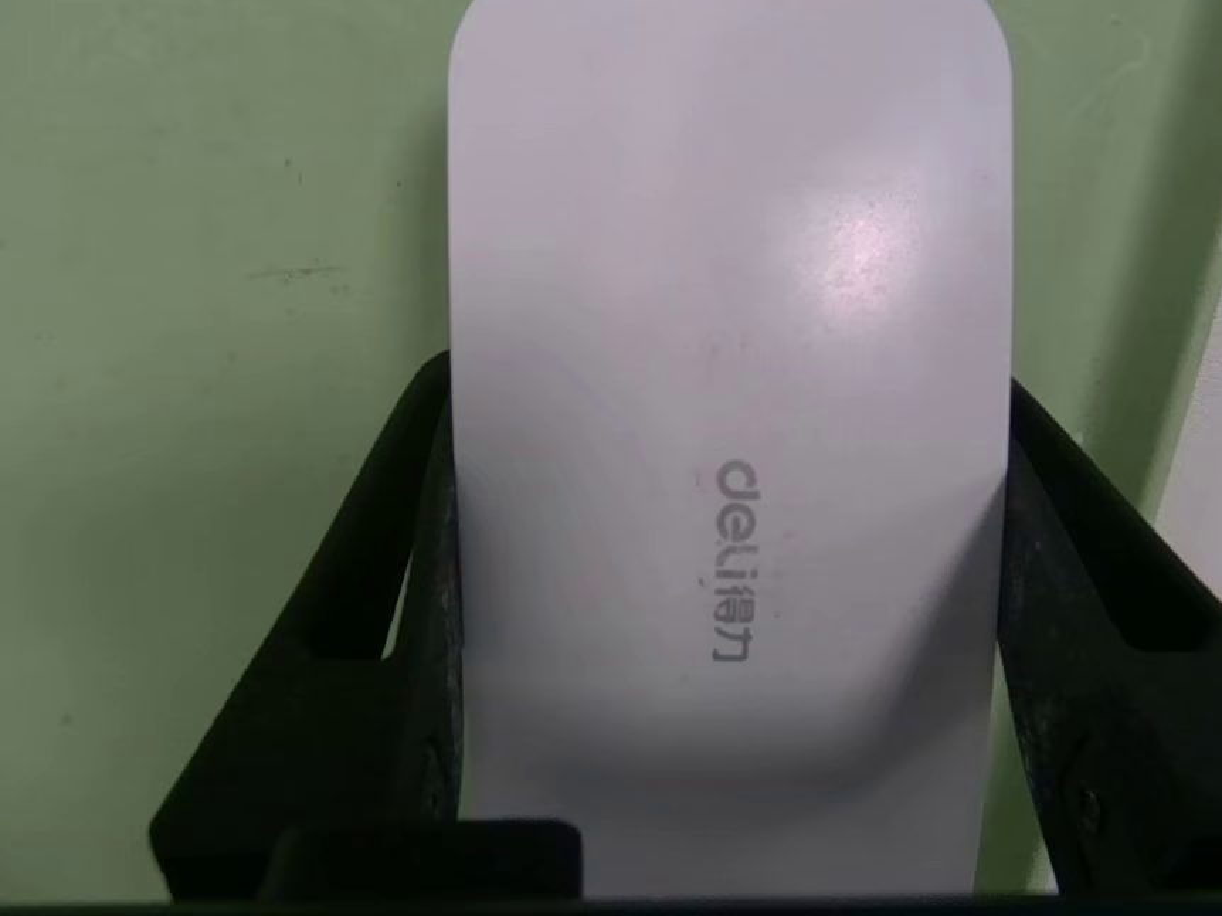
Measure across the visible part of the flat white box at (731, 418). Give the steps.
True size ~ 6.5 cm
Edge pixels: (452, 418), (1008, 418)
Apparent size = 1008 - 452 = 556 px
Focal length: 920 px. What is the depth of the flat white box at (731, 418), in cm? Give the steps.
Distance = focal length * true size / apparent size = 920 * 6.5 / 556 = 10.8 cm
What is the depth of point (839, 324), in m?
0.10
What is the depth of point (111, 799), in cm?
14.5
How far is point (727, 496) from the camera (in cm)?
10.7
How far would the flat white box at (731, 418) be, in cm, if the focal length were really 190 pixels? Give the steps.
Distance = focal length * true size / apparent size = 190 * 6.5 / 556 = 2.2 cm
